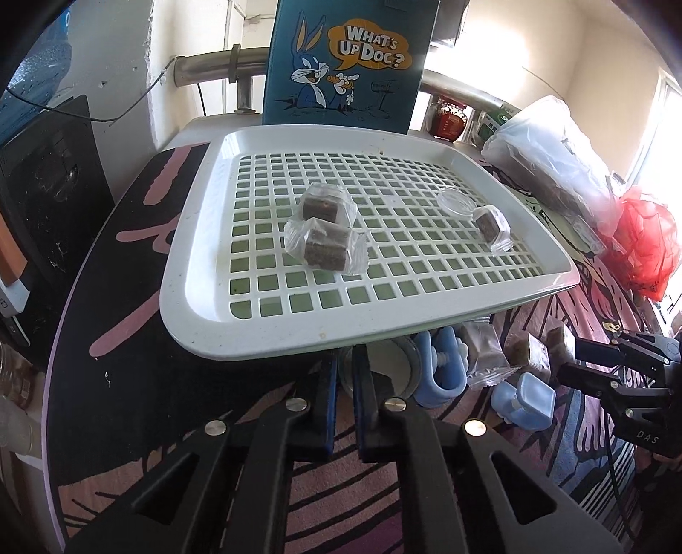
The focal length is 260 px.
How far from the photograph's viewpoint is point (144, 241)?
0.155 m

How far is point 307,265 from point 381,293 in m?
0.044

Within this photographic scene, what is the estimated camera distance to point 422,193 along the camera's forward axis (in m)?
0.239

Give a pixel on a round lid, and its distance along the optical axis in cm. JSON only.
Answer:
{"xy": [394, 367], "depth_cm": 12.5}

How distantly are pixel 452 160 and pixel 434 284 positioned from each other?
246mm

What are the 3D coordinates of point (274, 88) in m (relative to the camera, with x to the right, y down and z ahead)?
(-0.104, -0.302, 0.308)

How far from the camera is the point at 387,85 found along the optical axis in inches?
13.40

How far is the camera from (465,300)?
0.118 m

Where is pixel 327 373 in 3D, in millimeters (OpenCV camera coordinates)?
(-6, 34, 98)

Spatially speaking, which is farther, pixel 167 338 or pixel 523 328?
pixel 523 328

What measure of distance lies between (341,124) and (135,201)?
13.22 inches

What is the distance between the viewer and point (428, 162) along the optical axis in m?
0.305

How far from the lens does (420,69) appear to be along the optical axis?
0.314 meters

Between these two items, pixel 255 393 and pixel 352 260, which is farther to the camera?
pixel 352 260

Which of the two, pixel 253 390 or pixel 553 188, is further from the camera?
pixel 553 188

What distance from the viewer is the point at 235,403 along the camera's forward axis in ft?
0.346

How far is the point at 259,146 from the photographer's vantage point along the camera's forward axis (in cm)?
24.4

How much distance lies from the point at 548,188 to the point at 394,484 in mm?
498
